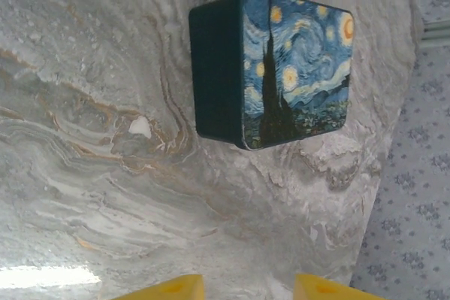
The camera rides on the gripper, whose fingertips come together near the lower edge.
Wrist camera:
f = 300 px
viewer distance to the blue painted box at (271,58): 10in
the blue painted box at (271,58) up/down offset (gripper frame): up 2in
lateral correction for the blue painted box at (271,58): right
